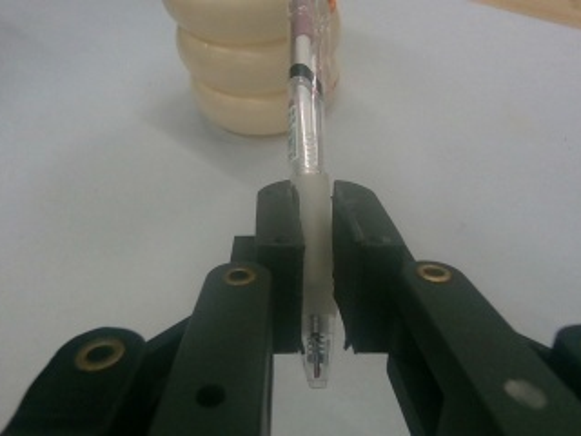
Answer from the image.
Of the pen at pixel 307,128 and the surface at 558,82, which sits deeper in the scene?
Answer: The surface at 558,82.
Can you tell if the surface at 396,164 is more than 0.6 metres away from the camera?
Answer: Nope.
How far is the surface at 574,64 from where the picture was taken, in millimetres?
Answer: ~292 millimetres.
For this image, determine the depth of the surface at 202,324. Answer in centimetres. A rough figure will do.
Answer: ~6 centimetres.
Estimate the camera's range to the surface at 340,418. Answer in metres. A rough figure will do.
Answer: ~0.16 metres.
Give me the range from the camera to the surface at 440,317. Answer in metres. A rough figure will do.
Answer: ~0.06 metres.
